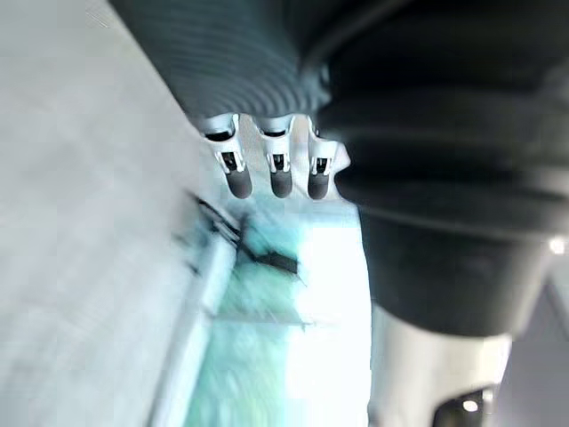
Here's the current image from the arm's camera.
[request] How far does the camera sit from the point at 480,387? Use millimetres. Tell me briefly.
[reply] About 70 mm from the camera.
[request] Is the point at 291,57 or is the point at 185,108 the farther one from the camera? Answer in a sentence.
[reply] I think the point at 185,108.
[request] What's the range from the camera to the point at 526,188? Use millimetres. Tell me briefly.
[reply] 52 mm, roughly.
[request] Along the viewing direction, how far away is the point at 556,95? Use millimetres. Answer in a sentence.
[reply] It's about 46 mm away.
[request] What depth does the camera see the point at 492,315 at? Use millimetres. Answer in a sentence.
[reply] It's 63 mm away.
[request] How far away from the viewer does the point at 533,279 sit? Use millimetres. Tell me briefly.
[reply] About 61 mm.
